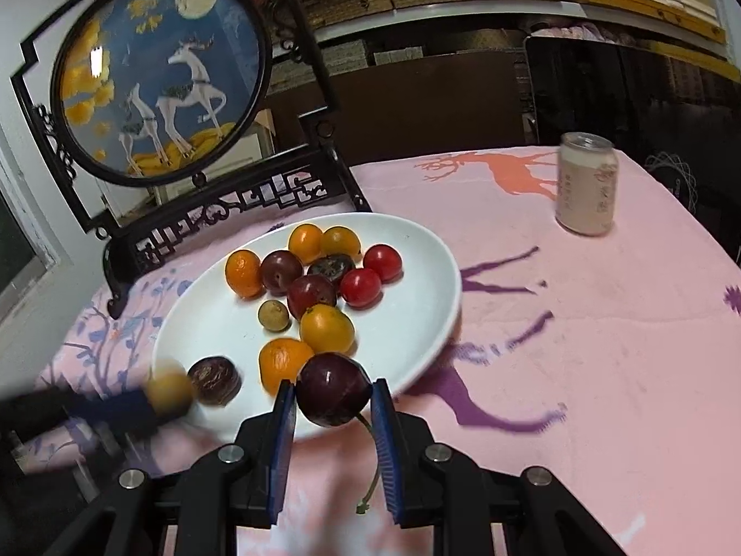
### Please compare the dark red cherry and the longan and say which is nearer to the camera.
dark red cherry

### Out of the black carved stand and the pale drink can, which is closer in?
pale drink can

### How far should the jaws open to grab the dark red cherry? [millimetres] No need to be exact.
28

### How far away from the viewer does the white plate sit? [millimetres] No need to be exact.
288

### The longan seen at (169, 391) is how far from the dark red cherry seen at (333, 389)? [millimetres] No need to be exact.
84

